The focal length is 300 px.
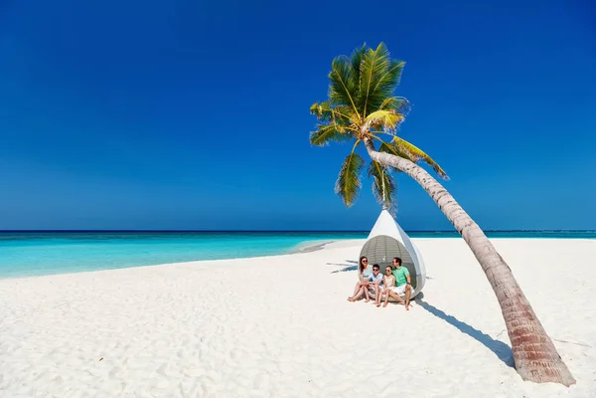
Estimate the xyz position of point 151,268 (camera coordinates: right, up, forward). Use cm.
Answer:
(-629, -296, 1304)

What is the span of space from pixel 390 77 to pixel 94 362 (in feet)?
31.9

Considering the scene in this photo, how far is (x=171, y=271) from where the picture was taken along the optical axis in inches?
473

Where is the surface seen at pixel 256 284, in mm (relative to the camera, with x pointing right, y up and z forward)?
(-1248, -2572, 9195)

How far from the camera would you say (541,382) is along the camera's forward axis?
3.14 metres

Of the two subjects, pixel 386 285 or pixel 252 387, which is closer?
pixel 252 387

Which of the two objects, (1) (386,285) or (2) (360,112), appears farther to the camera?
(2) (360,112)

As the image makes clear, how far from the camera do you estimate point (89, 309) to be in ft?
20.6

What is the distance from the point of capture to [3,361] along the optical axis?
386cm

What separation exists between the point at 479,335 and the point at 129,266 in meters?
16.0

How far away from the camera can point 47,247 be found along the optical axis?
93.6ft

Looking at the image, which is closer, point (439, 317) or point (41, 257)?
point (439, 317)

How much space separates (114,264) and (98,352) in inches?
570

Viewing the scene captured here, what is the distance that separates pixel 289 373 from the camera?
3.59m

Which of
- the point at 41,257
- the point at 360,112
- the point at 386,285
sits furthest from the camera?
the point at 41,257

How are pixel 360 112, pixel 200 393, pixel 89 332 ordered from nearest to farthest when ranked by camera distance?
pixel 200 393, pixel 89 332, pixel 360 112

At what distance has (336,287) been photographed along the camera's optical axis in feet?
28.3

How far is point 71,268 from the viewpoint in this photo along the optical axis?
14805 mm

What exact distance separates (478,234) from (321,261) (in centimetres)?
1189

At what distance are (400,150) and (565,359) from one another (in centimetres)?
562

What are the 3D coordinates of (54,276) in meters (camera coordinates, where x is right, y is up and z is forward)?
(-8.54, -2.70, 10.64)

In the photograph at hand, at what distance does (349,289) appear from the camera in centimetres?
830

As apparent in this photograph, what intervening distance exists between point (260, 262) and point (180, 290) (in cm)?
711
